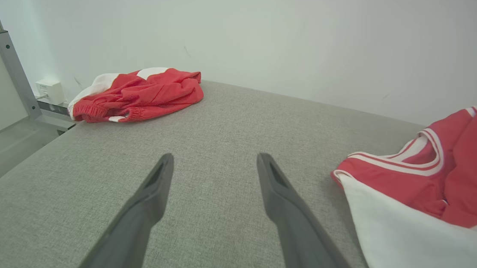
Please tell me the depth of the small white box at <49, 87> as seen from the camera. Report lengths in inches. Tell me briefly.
The distance from the camera to the small white box at <49, 87> is 30.4in.

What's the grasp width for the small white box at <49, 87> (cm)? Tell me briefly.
A gripper closing on the small white box at <49, 87> needs an opening of about 8.9cm.

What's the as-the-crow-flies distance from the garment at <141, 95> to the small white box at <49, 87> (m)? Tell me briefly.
The straight-line distance between the garment at <141, 95> and the small white box at <49, 87> is 0.734m.

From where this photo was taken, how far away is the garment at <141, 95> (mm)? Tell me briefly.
The camera is separated from the garment at <141, 95> by 293mm.

